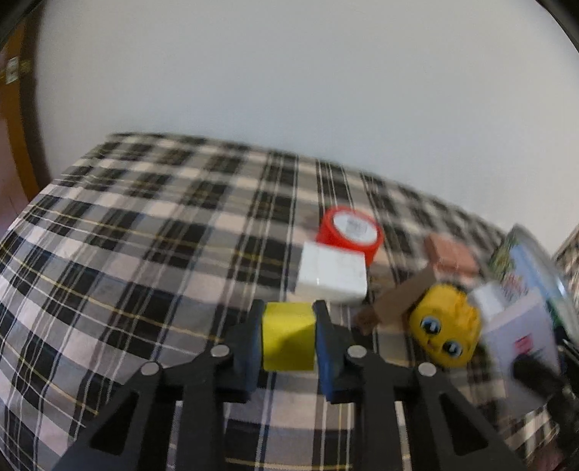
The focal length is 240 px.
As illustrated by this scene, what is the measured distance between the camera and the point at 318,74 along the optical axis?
265mm

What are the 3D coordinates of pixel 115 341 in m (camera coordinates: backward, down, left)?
(-0.101, 0.060, 0.103)

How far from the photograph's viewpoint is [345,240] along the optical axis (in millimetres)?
175

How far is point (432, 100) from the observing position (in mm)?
264

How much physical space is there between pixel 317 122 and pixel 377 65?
0.418ft

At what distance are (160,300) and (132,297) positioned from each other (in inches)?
0.83

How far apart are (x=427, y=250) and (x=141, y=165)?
0.35m

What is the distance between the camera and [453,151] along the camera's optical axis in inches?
12.23

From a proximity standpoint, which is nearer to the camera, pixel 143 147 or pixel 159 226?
pixel 159 226

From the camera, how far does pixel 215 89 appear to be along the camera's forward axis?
0.921 feet

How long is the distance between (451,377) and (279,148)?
350mm

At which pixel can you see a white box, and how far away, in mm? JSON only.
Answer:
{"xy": [332, 273], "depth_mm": 152}

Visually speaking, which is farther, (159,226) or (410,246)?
(410,246)

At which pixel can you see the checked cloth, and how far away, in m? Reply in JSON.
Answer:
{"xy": [143, 255], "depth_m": 0.152}

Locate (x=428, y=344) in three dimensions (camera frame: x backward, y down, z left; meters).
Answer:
(-0.135, 0.077, -0.101)

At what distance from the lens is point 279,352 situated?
104 millimetres

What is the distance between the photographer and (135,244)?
0.514 ft

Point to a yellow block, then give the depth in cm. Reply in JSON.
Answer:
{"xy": [288, 337], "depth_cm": 10.4}

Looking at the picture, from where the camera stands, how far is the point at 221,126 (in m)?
0.32

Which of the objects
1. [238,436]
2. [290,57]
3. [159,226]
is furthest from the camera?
[290,57]
